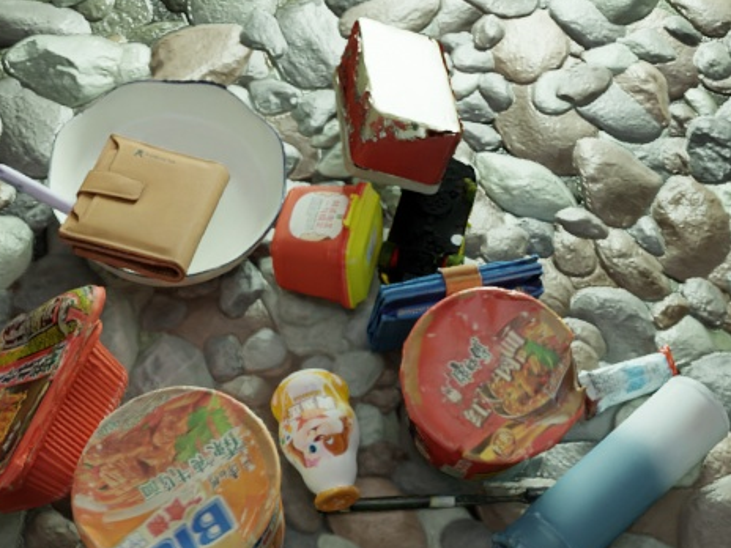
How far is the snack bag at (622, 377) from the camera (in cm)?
117.6
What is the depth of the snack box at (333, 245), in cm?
119.6
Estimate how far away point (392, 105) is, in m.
1.19
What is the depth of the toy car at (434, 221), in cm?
122.6
